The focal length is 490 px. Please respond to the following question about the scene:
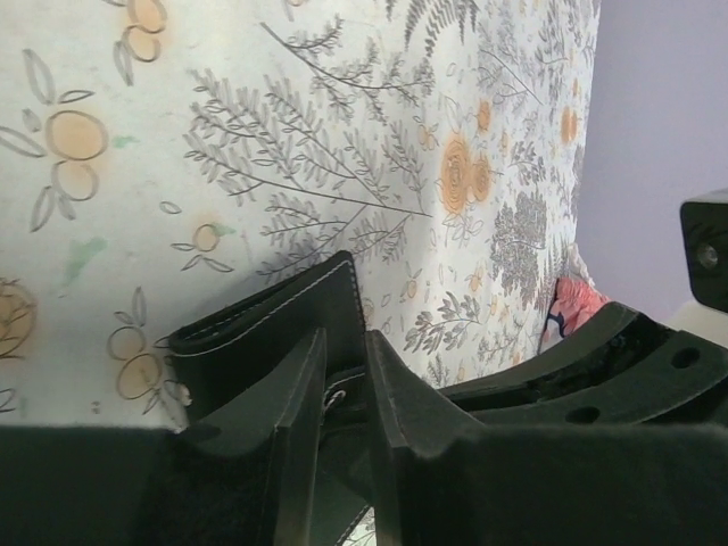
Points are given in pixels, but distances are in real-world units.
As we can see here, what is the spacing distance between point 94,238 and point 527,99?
356mm

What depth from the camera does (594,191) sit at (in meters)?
0.626

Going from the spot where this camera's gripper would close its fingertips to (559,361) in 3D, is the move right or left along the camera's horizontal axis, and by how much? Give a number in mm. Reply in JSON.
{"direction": "right", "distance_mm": 75}

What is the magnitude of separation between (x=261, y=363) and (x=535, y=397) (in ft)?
0.308

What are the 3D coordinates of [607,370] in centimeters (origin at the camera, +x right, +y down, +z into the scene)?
(8.4, 3.3, 16.9)

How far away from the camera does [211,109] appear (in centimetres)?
13.7

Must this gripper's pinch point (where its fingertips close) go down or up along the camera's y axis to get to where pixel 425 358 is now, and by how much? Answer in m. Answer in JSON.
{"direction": "down", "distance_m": 0.028}

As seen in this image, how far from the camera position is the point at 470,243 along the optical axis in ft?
1.028

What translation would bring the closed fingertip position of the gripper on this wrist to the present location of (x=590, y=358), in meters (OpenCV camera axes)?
(0.083, 0.009, 0.019)

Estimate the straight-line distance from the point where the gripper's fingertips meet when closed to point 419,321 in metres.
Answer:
0.117

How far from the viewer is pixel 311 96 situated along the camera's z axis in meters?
0.173

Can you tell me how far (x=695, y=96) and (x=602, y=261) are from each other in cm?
21.5

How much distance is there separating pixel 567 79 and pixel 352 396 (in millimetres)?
444

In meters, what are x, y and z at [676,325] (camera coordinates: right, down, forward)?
(0.120, 0.020, 0.189)

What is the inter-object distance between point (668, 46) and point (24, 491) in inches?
29.25

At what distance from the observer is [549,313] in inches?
20.25

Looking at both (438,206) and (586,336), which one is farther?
(438,206)

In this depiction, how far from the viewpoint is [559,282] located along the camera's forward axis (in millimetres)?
534

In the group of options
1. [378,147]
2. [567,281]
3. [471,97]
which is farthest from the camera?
[567,281]

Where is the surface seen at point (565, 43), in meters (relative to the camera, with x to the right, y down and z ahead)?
(0.192, -0.218, 0.467)

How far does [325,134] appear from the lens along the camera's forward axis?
0.595 ft

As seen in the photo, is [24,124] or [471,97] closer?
[24,124]

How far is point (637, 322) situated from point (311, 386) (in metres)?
0.119

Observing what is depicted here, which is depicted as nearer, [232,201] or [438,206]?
[232,201]

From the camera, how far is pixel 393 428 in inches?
3.09

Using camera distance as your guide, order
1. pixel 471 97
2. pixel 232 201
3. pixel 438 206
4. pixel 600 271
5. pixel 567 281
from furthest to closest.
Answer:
pixel 600 271, pixel 567 281, pixel 471 97, pixel 438 206, pixel 232 201

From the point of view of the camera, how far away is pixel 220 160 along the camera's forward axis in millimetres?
142
